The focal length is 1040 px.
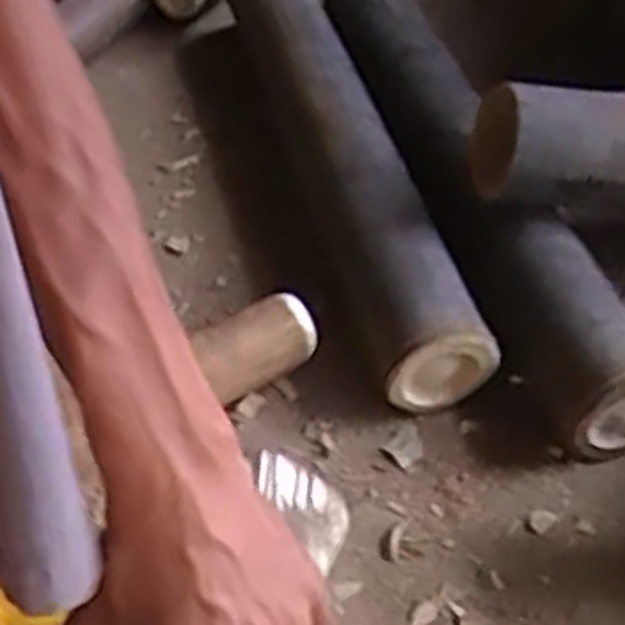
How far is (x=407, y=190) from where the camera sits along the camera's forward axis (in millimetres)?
766

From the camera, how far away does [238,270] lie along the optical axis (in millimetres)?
799

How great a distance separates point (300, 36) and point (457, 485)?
42.3 cm

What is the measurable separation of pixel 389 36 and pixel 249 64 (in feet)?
0.41

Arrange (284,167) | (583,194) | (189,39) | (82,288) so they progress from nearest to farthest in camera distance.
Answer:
(82,288), (583,194), (284,167), (189,39)

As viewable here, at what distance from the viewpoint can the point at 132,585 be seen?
14.34 inches

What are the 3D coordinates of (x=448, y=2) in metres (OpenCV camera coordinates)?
(0.141, -0.322, 1.087)

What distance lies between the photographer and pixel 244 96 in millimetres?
899

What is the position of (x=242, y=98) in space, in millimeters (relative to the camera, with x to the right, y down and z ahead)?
(-60, -184, 899)

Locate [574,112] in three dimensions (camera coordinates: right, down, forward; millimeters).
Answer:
(171, -130, 680)

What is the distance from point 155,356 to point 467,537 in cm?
32.3

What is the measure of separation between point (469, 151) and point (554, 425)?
8.53 inches

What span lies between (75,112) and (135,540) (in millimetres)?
150

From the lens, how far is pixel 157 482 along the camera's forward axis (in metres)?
0.36

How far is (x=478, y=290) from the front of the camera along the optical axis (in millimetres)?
698

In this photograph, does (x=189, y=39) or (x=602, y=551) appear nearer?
(x=602, y=551)

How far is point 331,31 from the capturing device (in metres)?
0.91

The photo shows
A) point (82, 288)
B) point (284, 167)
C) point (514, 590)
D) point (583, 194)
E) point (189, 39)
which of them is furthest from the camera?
point (189, 39)

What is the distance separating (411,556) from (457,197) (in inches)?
10.23

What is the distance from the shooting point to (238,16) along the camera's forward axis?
95.9 cm

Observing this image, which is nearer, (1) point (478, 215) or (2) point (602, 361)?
(2) point (602, 361)

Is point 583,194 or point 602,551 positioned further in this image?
point 583,194

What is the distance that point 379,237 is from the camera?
0.71m
